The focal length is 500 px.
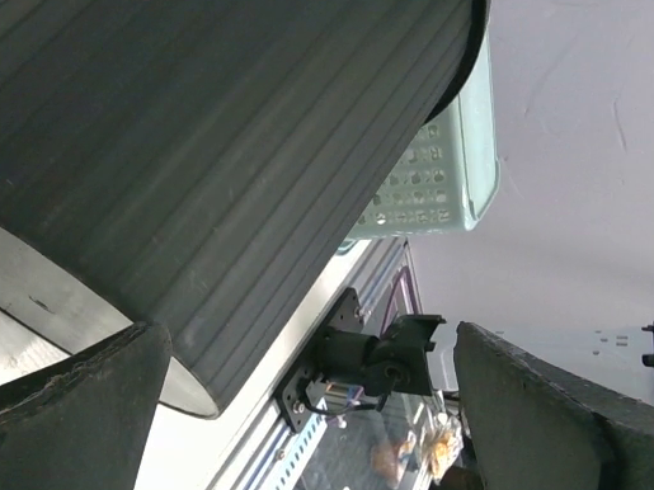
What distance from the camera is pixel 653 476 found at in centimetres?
6.1

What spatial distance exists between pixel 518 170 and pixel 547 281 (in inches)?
7.46

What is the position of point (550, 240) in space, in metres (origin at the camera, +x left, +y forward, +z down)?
(-0.325, 0.737, -0.006)

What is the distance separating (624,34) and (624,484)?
0.640 meters

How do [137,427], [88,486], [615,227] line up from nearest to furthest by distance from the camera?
[88,486], [137,427], [615,227]

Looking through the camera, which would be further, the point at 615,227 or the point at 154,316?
the point at 615,227

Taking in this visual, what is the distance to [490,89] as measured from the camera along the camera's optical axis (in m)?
0.574

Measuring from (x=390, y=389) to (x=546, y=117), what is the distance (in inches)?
15.77

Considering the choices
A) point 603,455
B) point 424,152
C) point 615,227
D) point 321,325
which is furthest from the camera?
point 615,227

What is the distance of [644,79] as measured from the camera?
58.7 cm

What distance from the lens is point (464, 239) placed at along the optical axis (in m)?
0.796

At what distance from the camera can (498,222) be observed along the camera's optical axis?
75.7cm

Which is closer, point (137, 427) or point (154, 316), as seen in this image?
point (137, 427)

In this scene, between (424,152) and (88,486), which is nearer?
(88,486)

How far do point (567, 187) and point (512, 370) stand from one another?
0.655 metres

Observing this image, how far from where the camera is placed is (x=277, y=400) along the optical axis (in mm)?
524

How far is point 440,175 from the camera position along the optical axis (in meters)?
0.504

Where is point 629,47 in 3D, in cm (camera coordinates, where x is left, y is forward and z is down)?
(-33.7, 57.7, -22.0)

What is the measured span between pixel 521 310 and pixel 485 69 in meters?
0.432

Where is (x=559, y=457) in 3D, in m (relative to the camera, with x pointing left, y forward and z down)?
(-0.040, 0.084, 0.036)

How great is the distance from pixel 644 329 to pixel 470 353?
0.392 metres

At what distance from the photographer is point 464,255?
2.670 ft

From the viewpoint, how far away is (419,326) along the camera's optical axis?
53.9cm
